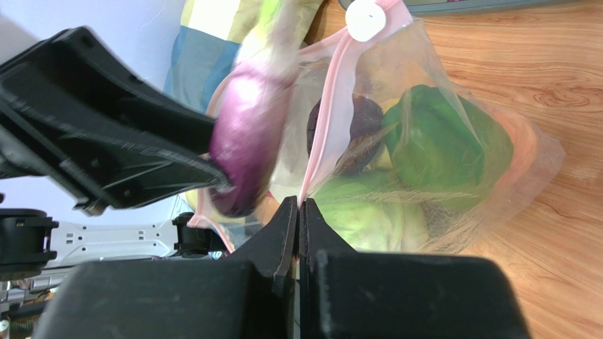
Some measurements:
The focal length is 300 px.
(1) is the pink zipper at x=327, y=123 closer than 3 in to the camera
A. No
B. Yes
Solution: A
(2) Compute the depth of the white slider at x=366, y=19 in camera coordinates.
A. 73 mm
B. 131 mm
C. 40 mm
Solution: B
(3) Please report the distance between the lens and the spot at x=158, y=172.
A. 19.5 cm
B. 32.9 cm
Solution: A
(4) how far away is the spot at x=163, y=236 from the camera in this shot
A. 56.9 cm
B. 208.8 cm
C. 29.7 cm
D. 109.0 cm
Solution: A
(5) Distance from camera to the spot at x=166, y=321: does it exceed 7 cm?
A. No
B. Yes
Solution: A
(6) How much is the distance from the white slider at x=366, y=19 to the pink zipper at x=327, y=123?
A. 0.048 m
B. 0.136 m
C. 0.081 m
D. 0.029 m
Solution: A
